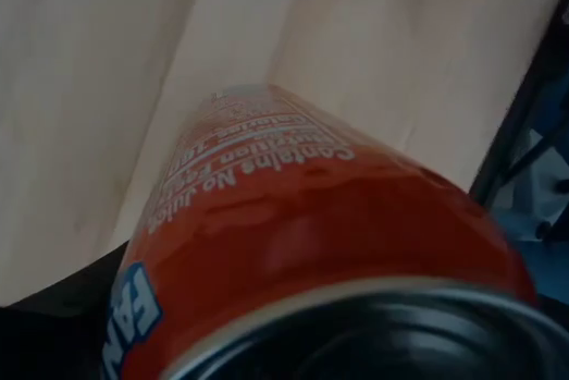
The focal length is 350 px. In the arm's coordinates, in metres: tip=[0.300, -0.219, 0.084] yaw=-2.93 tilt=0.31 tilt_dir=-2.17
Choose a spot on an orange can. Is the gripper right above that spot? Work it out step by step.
Orange can: pixel (311, 228)
Spot straight below the gripper: (280, 248)
Gap right in the picture ≈ -0.015 m (measured in the arm's xy plane; from this camera angle, the point appears right of the landing spot)
Gap up in the picture ≈ 0.022 m
Picture right, in the arm's axes = (cos(yaw), sin(yaw)) = (cos(-2.93), sin(-2.93)) = (-0.978, -0.210)
Picture up, in the arm's axes = (-sin(yaw), cos(yaw)) = (0.210, -0.978)
Move = gap right · picture right + gap up · picture up = -0.015 · (-0.978, -0.210) + 0.022 · (0.210, -0.978) = (0.019, -0.018) m
Goal = tip + move = (0.300, -0.219) + (0.019, -0.018) = (0.319, -0.237) m
Length of the move = √(0.019² + (-0.018)²) = 0.026 m
Lined up (within 0.02 m)? 0.026 ≥ 0.02, so no
